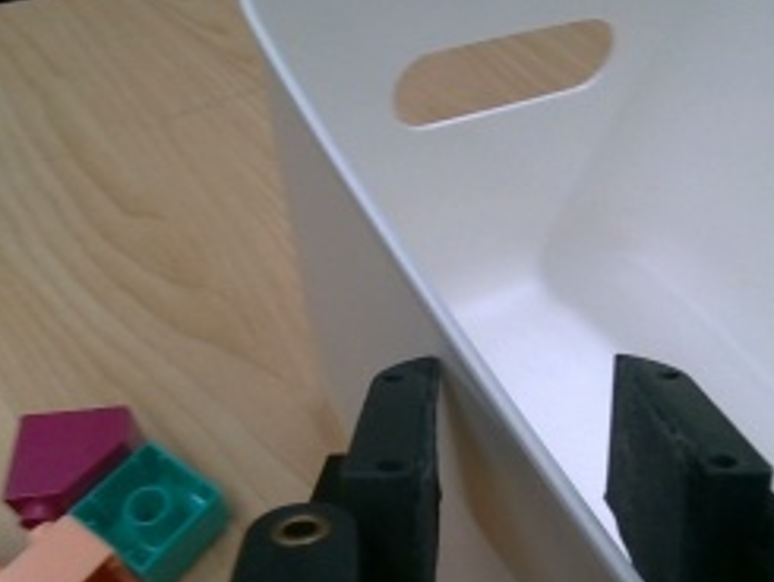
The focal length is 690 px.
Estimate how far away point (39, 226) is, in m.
0.300
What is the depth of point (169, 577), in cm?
20.8
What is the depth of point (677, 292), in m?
0.283
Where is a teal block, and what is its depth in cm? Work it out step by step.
Location: (153, 510)
Edges: (112, 471), (197, 552)
Size in pixels = √((197 − 112)² + (552 − 471)²) = 117 px
True size ≈ 3.6 cm
Distance = focal length × true size / size in pixels = 690 × 3.6 / 117 = 21.2 cm
